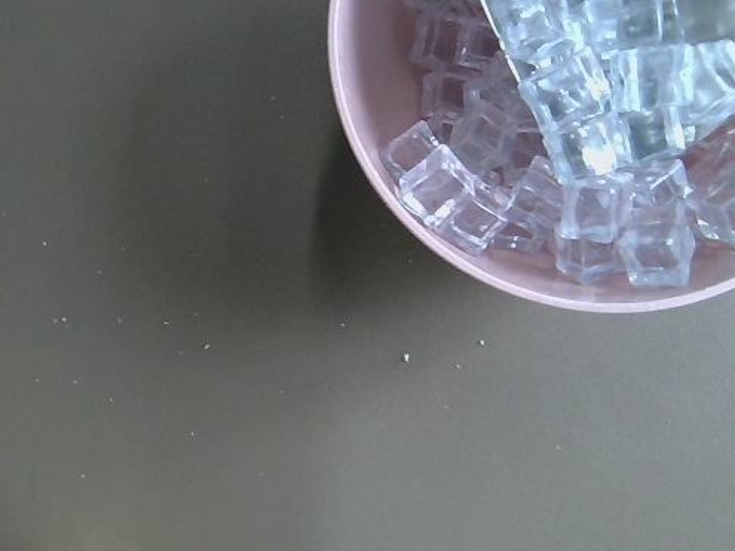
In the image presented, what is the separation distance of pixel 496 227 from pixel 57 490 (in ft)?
0.82

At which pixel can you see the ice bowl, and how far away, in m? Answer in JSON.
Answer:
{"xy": [346, 63], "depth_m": 0.252}

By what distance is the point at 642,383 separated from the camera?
342 mm

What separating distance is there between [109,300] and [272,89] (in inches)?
5.29

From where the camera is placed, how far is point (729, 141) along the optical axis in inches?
11.51

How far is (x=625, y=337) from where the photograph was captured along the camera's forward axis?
34.2cm

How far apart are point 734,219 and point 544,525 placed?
0.17m

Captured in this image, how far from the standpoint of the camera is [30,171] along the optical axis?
0.34m

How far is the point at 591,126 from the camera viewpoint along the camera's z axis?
25.9 centimetres

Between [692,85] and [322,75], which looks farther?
[322,75]

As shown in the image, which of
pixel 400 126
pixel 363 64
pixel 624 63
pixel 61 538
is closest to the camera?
pixel 624 63

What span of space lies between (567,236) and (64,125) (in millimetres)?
250

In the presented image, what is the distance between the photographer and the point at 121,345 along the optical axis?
339 millimetres

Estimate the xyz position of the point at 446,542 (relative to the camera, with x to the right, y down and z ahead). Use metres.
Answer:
(0.038, 0.129, 0.339)

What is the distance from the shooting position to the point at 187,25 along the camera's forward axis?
34.1 centimetres

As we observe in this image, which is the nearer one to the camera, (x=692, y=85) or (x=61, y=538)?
(x=692, y=85)

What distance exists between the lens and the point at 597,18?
24.9cm

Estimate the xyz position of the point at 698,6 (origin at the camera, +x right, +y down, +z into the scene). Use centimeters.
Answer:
(12.3, -10.0, 25.8)
